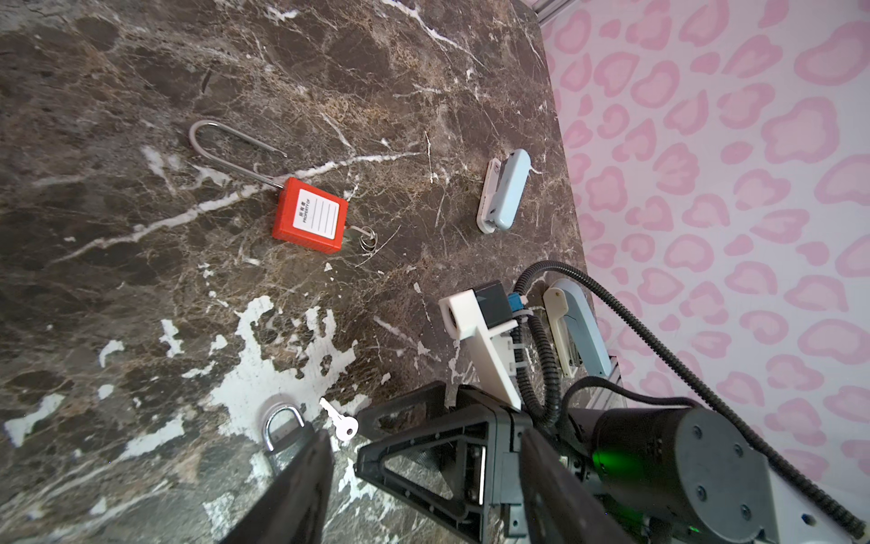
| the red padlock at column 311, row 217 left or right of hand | left |
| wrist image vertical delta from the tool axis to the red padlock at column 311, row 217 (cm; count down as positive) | -2.2 |
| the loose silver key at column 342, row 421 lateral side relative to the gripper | left |
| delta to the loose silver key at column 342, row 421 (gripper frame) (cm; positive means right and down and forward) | [-6.0, 11.5, 10.2] |
